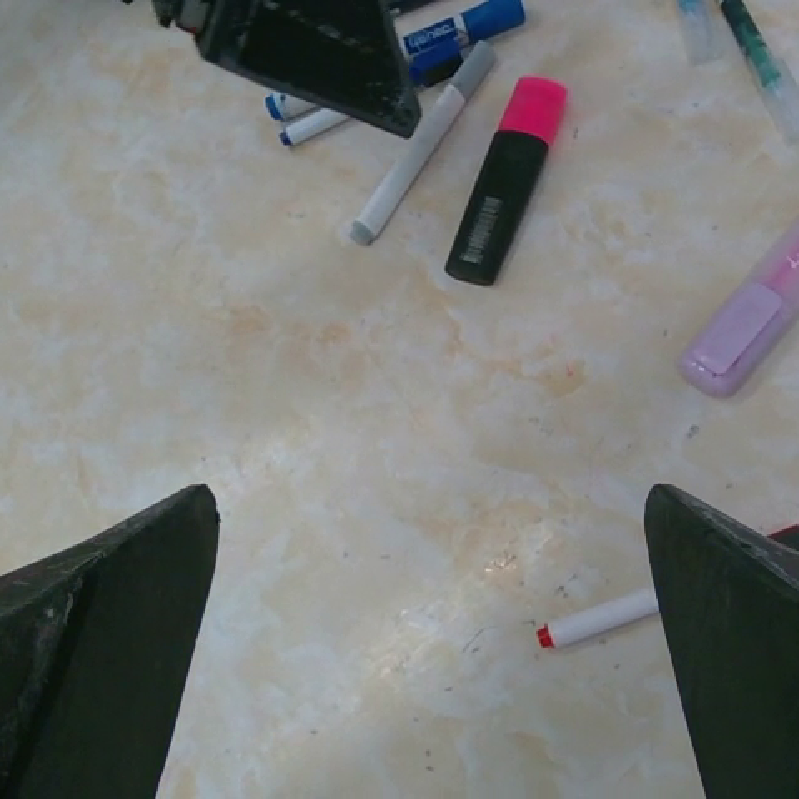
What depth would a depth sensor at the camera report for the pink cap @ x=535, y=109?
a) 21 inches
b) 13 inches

b

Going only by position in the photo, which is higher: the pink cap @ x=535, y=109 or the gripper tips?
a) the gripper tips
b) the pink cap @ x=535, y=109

b

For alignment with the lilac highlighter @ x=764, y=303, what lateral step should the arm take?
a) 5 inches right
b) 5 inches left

a

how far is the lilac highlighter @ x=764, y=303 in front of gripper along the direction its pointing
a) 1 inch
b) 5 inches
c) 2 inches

b

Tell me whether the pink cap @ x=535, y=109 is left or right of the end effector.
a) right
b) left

a

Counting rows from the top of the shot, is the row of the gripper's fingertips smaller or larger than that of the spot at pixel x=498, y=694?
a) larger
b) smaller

b

